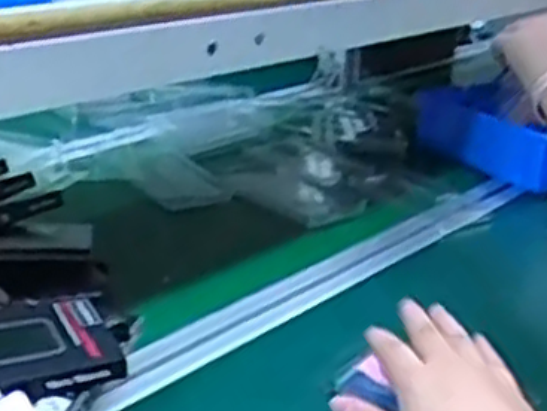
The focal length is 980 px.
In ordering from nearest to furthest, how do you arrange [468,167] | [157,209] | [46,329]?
[46,329] → [157,209] → [468,167]

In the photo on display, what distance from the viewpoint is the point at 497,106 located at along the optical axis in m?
0.993

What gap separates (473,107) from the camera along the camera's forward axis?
108.1cm

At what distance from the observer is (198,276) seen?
0.919 m

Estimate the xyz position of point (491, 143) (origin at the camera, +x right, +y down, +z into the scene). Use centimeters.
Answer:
(23.1, -6.6, 103.2)

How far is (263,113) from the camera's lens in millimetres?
1121

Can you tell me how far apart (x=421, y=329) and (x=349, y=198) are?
35.2 centimetres

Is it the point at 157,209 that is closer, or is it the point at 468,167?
the point at 157,209

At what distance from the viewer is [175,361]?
0.710m

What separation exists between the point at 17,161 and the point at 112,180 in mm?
118

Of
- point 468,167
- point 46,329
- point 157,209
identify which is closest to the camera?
point 46,329

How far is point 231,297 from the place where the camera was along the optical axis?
93.6 centimetres

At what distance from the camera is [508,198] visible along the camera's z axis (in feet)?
3.134

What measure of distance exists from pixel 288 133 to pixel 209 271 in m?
0.213

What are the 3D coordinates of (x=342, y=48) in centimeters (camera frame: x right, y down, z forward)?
(8.9, -20.3, 125.7)

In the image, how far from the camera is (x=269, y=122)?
43.18 inches

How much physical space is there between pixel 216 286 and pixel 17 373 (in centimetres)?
41.3

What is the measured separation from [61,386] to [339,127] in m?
0.775

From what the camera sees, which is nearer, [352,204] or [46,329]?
[46,329]

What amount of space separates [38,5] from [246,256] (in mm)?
449

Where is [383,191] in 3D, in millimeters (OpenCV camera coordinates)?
(104, -14, 919)

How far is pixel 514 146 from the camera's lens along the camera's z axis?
0.981 m
